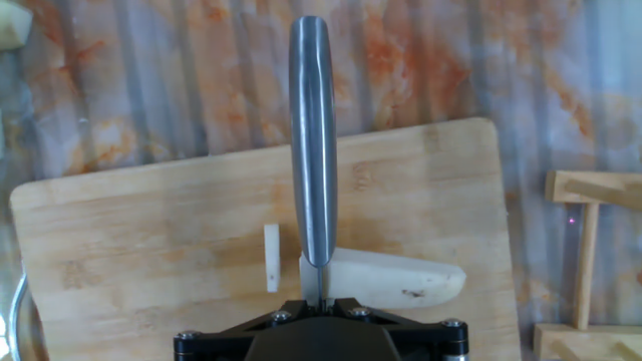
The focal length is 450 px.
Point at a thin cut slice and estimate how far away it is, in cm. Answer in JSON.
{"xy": [271, 258], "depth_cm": 29.0}
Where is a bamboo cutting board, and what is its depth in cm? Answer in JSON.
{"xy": [131, 231], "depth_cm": 31.5}
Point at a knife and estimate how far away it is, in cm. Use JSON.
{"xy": [313, 150], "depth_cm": 16.1}
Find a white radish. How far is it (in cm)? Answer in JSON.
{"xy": [390, 278], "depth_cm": 25.4}
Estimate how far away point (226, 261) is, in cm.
31.6
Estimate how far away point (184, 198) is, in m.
0.31
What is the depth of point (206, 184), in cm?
31.1
